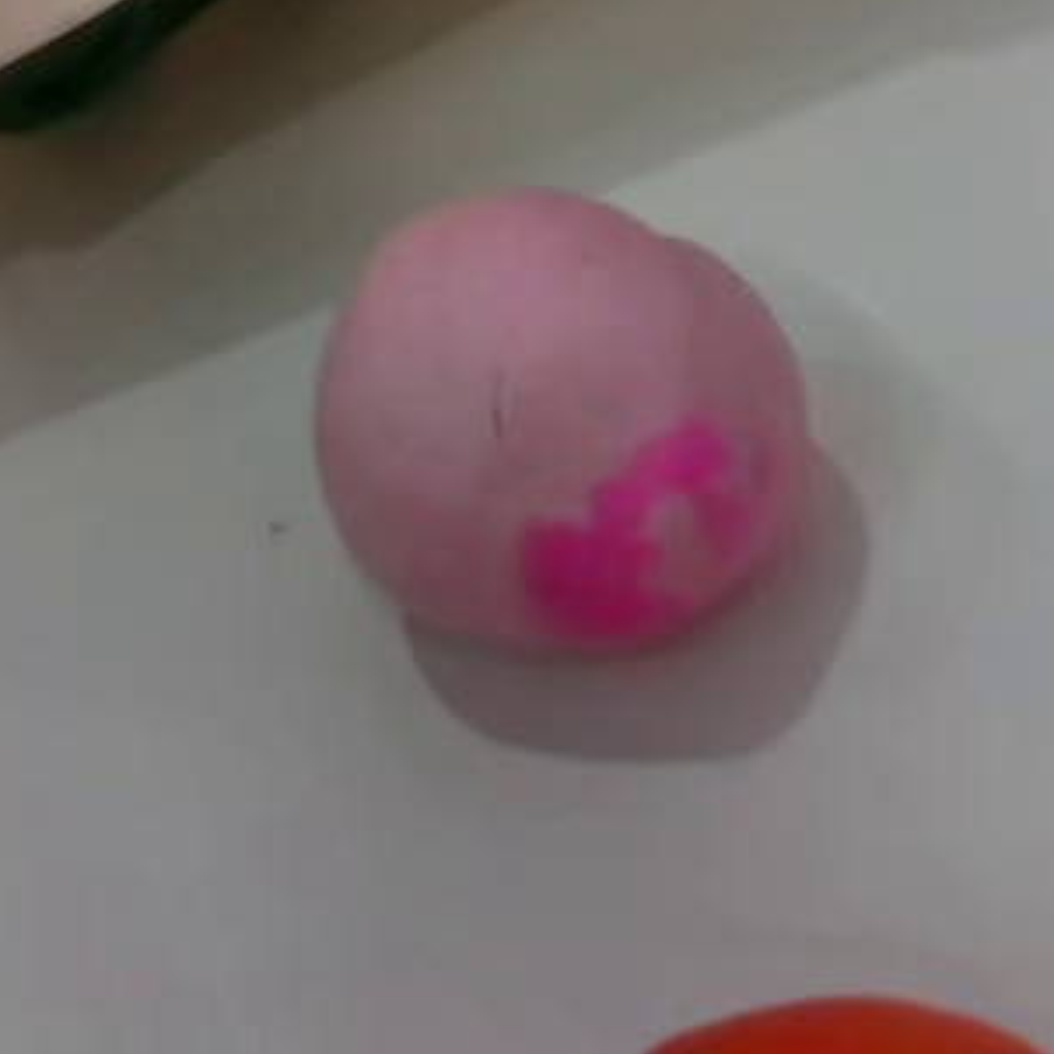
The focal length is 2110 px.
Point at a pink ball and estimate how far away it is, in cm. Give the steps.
Pixel: (565, 418)
Edges: (316, 421), (807, 421)
Size in pixels = 807 - 316 = 491 px
Physical size ≈ 6.4 cm
Depth = focal length · physical size / size in pixels = 2110 · 6.4 / 491 = 27.5 cm
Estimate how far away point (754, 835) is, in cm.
26.2
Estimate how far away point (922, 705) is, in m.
0.267
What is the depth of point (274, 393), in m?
0.348
